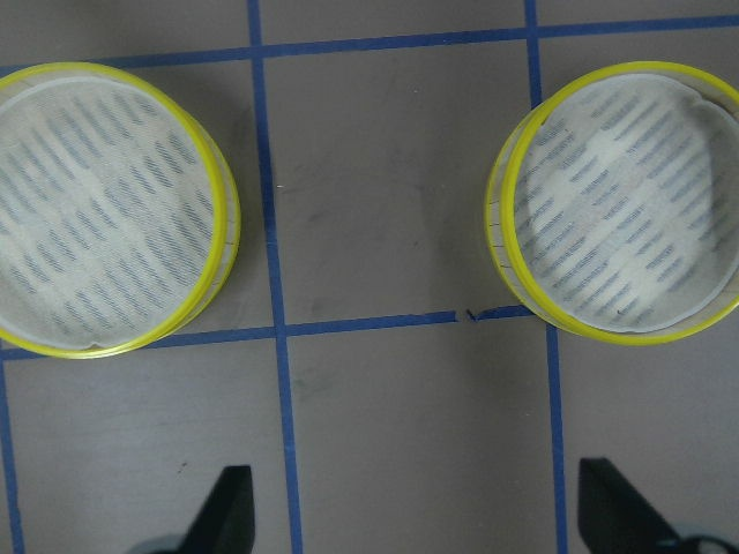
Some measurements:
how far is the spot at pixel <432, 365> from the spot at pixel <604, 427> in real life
About 16.6 cm
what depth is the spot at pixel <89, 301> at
About 43.2 cm
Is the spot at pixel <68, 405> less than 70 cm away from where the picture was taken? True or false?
True
